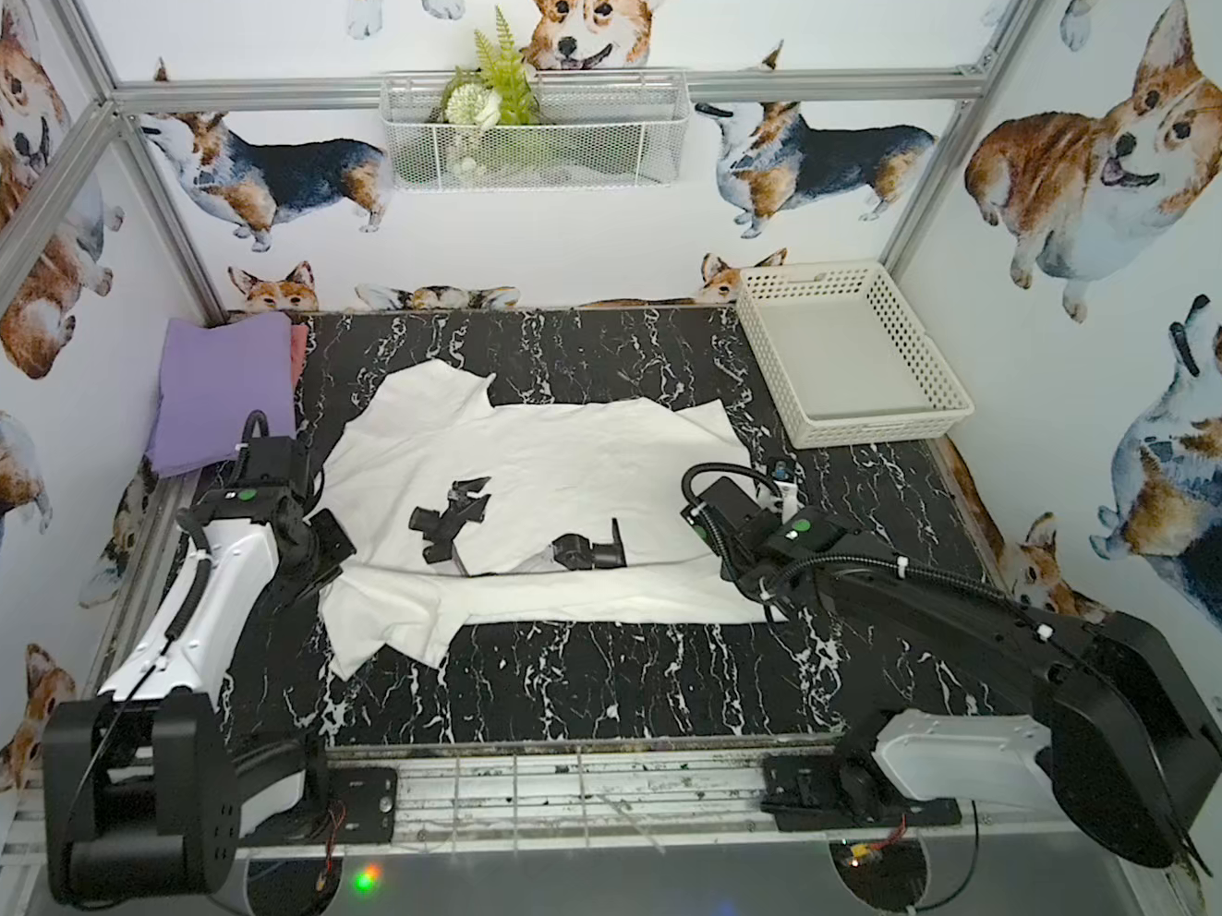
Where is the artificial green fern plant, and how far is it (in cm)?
(489, 116), 82.7 cm
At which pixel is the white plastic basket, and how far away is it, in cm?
(822, 328), 122.8 cm
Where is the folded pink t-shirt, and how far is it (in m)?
(299, 333), 1.182 m
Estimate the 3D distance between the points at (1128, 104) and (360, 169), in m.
0.962
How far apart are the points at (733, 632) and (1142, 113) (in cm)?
74.5
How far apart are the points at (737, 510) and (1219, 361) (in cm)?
48.9
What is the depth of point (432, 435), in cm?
107.3
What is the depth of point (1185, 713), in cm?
43.8
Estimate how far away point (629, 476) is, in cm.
102.9
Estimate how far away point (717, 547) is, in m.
0.692
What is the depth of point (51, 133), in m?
0.838
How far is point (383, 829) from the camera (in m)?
0.739
